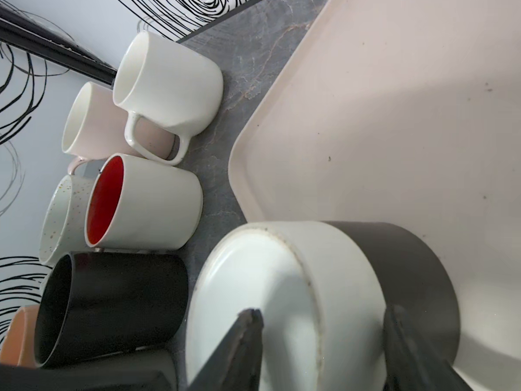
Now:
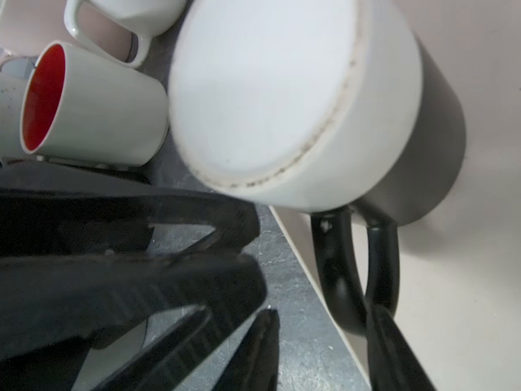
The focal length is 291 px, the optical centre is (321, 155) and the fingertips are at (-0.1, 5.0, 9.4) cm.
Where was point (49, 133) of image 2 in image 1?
[108, 230]
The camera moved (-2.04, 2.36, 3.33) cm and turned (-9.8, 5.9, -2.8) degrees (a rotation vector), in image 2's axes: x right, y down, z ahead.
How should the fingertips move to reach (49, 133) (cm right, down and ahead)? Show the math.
Match in image 1: (108, 230)
Lens distortion: small, but non-square pixels can throw off triangulation
Estimated depth ≈ 20.2 cm
Right of the camera = (x - centre x) × depth / focal length = (49 - 321) × 20.2 / 291 = -18.9 cm
Down from the camera = (y - centre y) × depth / focal length = (133 - 155) × 20.2 / 291 = -1.5 cm
Offset = (right, down, depth) - fingertips = (-18.9, -1.5, 20.2) - (-0.1, 5.0, 9.4) = (-18.8, -6.5, 10.8) cm
Between the fingers? no
